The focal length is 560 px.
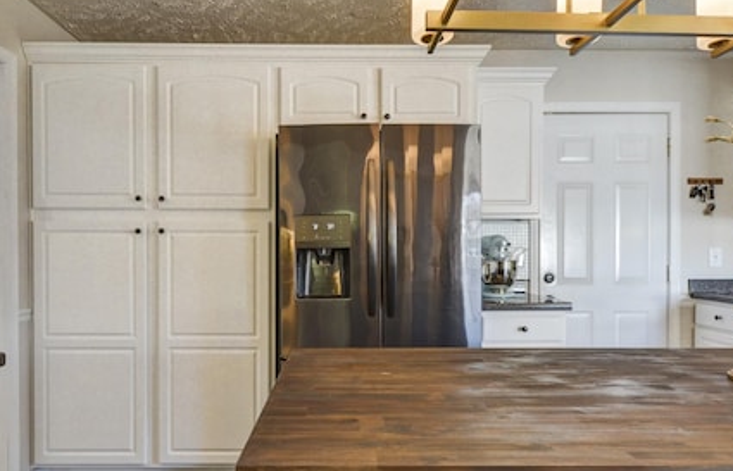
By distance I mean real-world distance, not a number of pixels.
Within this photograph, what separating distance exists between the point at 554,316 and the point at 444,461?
2276 mm

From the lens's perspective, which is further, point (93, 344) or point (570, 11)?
point (93, 344)

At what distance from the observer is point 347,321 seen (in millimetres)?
2515

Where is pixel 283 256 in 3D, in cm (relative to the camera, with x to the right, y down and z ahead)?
(-38, 10, 255)

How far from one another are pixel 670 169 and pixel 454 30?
2.71 metres

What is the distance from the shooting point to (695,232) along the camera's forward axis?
3573 mm

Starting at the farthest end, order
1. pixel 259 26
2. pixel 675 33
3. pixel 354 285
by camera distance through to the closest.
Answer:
pixel 259 26 → pixel 354 285 → pixel 675 33

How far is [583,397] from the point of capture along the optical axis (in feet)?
3.49

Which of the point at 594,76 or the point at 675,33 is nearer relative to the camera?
the point at 675,33

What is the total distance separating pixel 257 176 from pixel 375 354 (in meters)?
1.46

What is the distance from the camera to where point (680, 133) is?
360cm

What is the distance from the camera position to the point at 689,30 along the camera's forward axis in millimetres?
1504

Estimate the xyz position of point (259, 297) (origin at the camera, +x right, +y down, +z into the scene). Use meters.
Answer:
(-0.53, 0.31, 2.71)

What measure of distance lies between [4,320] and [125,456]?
0.86m

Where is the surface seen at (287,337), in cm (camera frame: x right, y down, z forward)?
(-37, 47, 254)

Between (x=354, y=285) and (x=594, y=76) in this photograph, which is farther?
(x=594, y=76)

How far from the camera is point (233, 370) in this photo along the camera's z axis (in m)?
2.69

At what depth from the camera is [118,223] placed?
2.70 meters

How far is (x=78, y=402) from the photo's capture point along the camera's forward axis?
2.63 meters

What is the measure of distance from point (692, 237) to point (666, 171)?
440 mm

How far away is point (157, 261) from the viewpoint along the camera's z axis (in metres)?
2.70

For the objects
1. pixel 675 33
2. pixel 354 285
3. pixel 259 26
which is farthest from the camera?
pixel 259 26

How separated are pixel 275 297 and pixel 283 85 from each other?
3.41ft
